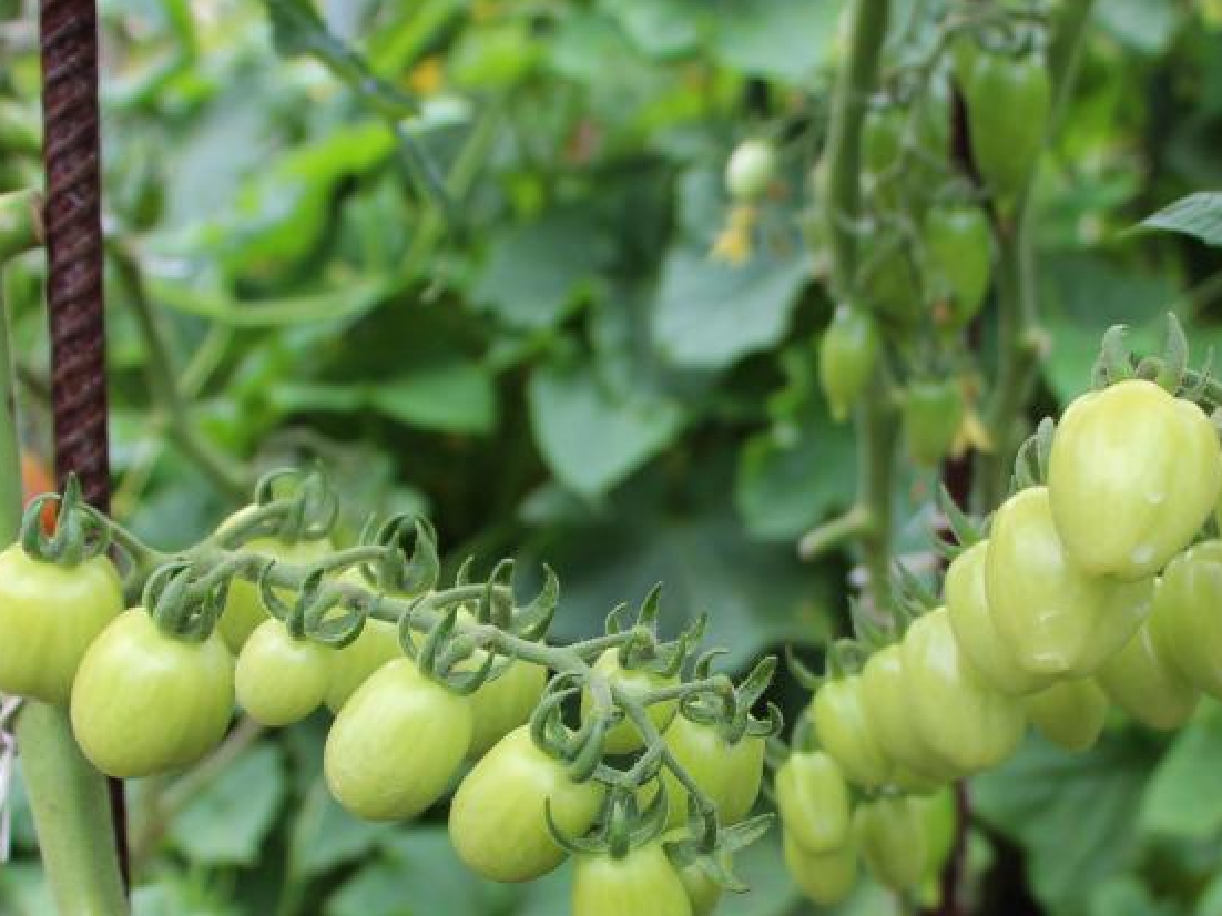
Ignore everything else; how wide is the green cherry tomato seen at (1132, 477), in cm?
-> 3 cm
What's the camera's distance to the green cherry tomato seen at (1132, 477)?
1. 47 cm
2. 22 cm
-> 1
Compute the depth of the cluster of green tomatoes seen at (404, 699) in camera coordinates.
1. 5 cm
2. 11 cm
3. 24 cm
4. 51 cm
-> 4
